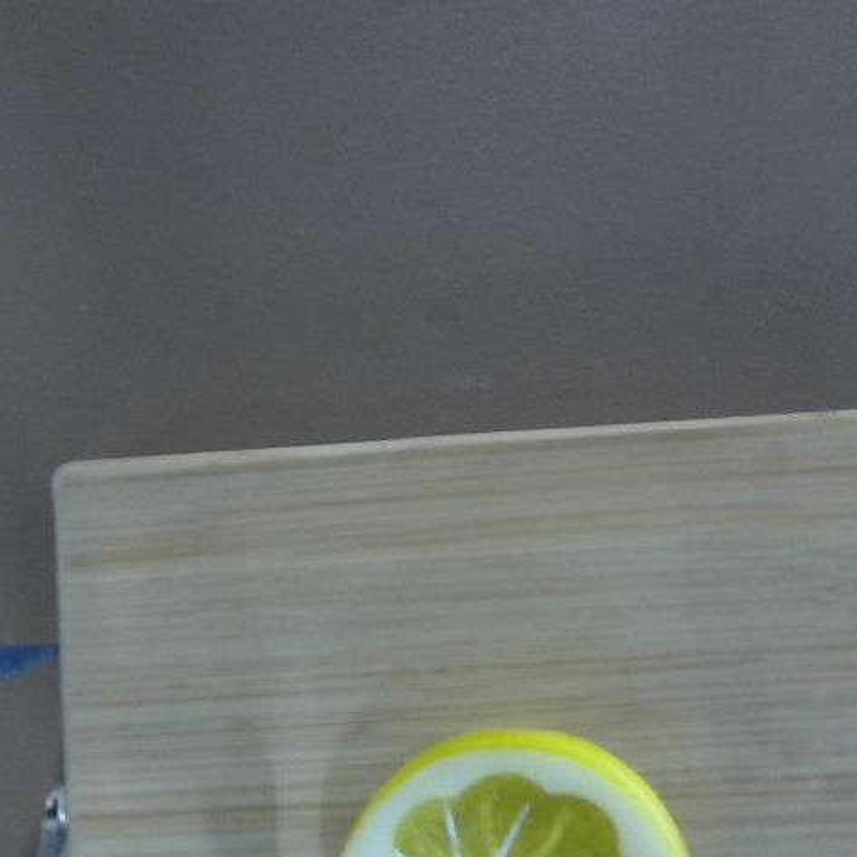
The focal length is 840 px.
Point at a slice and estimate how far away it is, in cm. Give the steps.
Location: (491, 798)
Endpoints: (374, 799), (658, 799)
Span in pixels = 658 − 374 = 284 px
Actual span ≈ 4.7 cm
Distance = focal length × actual span ÷ span in pixels = 840 × 4.7 ÷ 284 = 13.9 cm
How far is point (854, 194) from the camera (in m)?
0.171
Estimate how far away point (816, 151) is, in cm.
17.1
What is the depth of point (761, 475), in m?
0.156
